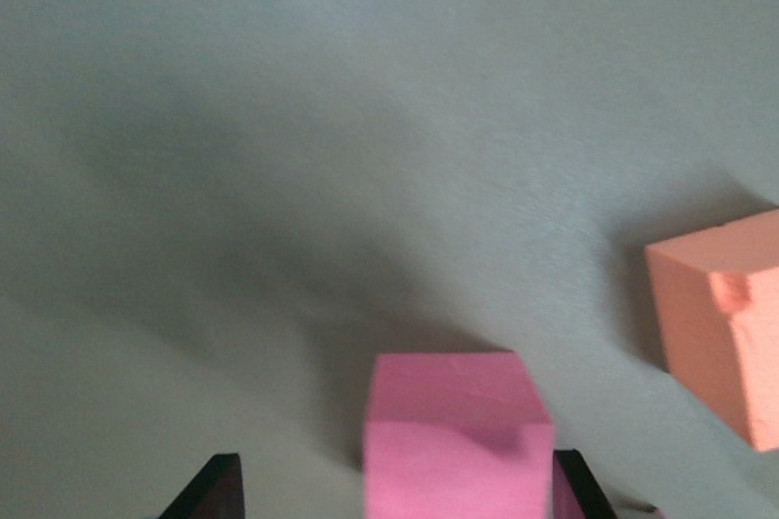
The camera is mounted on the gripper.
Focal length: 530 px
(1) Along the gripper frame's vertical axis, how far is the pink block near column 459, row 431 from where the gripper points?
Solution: up: 1.0 centimetres
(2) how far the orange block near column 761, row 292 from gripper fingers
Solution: ~12.1 centimetres
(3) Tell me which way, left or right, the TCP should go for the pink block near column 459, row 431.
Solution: right
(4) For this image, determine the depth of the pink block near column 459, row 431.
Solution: ~16.1 centimetres
